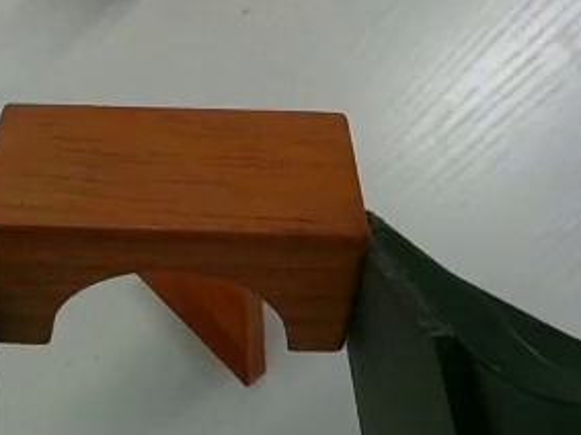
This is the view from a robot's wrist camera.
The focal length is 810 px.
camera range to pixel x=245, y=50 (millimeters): 302
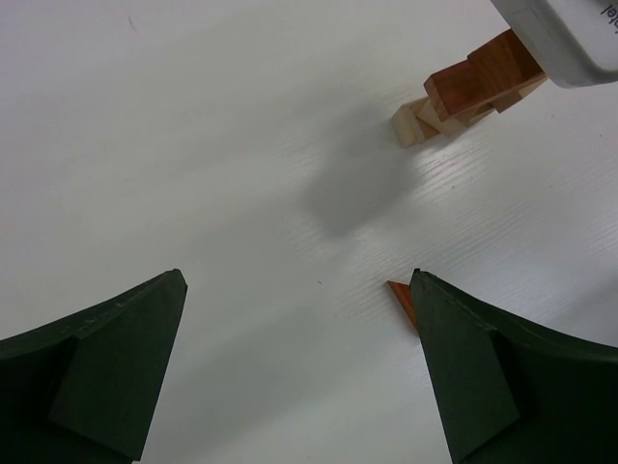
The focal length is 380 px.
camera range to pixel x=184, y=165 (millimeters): 310
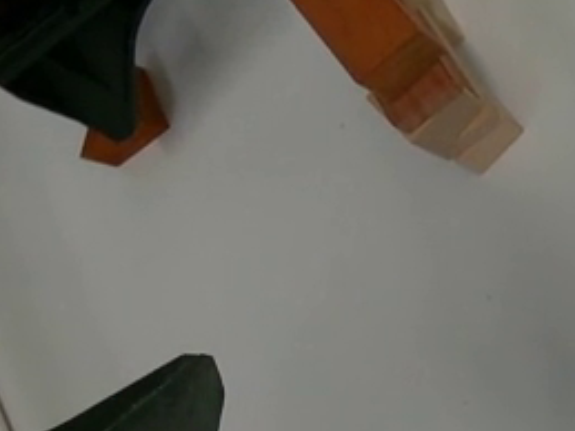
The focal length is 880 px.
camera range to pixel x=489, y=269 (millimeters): 398
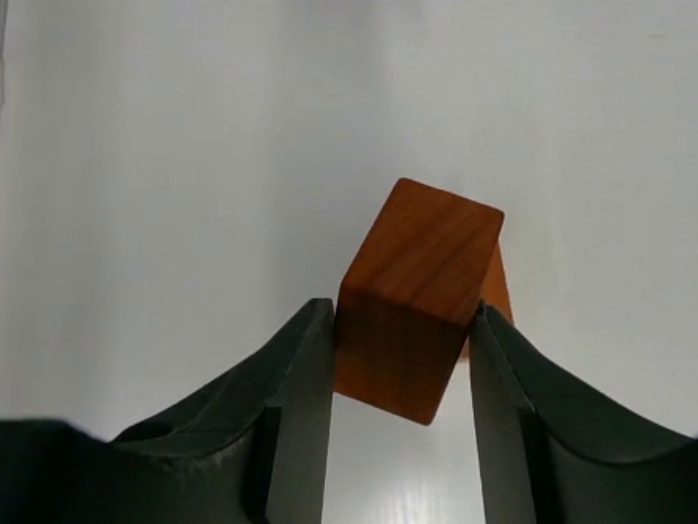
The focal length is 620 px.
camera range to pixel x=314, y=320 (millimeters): 133
